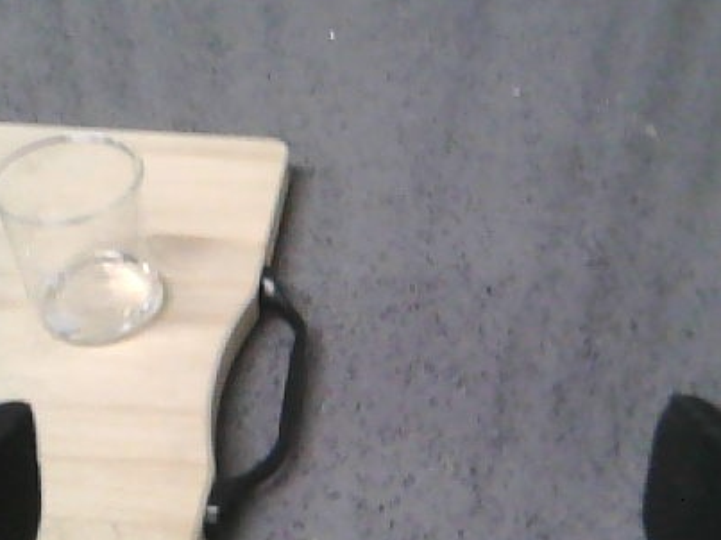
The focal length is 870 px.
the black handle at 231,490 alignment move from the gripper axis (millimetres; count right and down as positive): (-38, +100)
